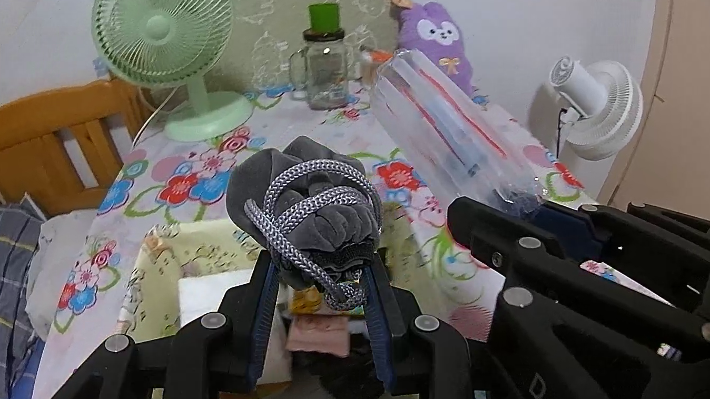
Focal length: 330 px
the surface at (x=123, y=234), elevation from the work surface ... 0cm
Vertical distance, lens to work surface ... 26cm
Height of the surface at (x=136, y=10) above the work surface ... 24cm
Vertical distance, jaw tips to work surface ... 15cm
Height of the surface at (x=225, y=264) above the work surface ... 6cm
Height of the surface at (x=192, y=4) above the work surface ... 23cm
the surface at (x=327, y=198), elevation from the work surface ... 19cm
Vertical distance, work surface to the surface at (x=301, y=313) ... 6cm
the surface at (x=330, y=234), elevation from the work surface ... 18cm
